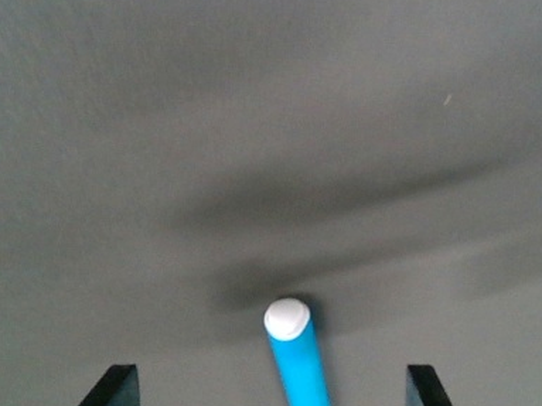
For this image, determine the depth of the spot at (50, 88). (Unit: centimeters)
12.9 cm
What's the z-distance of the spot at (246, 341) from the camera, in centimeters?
19.2 cm
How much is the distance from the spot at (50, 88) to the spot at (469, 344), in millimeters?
163 mm
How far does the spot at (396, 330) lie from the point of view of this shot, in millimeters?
192 mm
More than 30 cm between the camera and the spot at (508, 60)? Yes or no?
No
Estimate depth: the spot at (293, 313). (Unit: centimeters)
16.9 cm
